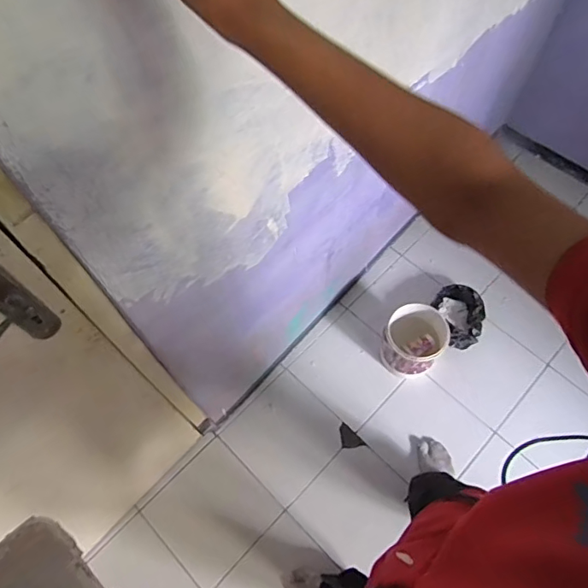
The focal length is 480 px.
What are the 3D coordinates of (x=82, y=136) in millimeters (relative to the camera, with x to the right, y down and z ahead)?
(-218, -162, 498)

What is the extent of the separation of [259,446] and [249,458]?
4.8 cm

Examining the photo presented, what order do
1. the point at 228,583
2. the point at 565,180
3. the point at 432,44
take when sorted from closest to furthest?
1. the point at 432,44
2. the point at 228,583
3. the point at 565,180

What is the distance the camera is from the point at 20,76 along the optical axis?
0.413 m

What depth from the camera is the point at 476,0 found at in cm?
103.0

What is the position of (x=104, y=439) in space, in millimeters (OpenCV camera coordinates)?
(-399, 307, 1021)

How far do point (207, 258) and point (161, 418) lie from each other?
1.714 feet

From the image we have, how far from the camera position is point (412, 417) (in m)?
1.608

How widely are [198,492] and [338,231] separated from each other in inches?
34.09

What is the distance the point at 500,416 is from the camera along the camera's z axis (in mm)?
1523

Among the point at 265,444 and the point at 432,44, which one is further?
the point at 265,444

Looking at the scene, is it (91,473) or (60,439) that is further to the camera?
(91,473)

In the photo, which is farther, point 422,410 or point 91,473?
point 422,410

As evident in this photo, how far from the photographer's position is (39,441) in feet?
2.728

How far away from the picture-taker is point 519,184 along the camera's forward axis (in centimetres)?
33.9

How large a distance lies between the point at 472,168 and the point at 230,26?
206 mm

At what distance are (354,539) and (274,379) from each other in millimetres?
532

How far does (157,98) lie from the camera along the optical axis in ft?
1.776

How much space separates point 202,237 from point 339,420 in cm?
94.1

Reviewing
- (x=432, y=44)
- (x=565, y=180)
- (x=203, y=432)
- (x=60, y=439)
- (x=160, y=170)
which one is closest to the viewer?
(x=160, y=170)

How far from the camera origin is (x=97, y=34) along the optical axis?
1.454ft

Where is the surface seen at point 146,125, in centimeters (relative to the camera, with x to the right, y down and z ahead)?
(-16.9, -19.4, 55.5)

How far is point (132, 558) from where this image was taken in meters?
1.345
